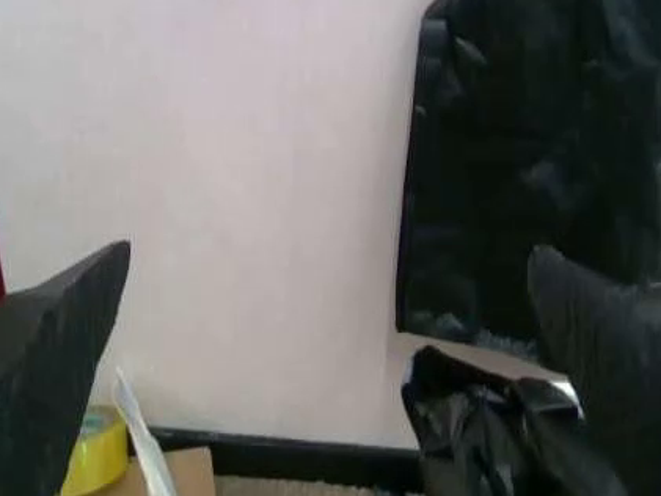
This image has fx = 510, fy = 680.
Pick the nearer of the surface at (550,60) and the surface at (204,434). Answer: the surface at (550,60)
Pick the nearer of the surface at (107,225) and the surface at (587,175). Answer: the surface at (587,175)
Pick the nearer of the surface at (74,145) and the surface at (346,485). Answer: the surface at (74,145)
